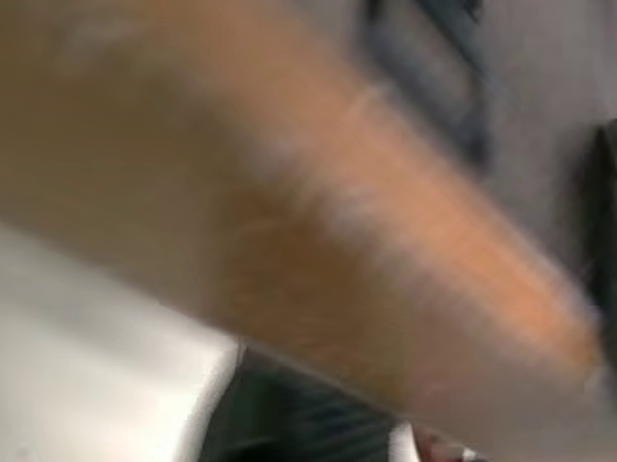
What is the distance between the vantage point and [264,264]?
2.77 inches

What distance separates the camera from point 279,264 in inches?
2.76

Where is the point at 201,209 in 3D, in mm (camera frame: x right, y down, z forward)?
(-9, -2, 65)

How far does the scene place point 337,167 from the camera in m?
0.06

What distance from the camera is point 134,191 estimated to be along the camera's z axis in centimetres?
6.5

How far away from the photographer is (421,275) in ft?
0.23

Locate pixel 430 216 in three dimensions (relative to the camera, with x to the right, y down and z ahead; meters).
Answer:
(0.011, -0.001, 0.068)

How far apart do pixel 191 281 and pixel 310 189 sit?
0.061 ft

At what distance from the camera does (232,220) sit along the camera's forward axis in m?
0.07

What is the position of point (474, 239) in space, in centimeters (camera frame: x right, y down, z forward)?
(1.6, 0.1, 7.1)

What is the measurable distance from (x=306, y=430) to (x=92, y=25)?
52mm

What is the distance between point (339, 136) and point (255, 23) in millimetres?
11

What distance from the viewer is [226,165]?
6.1cm

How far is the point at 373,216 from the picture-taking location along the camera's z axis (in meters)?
0.07

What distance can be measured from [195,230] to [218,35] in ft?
0.06

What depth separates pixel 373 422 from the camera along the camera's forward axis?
0.09 meters
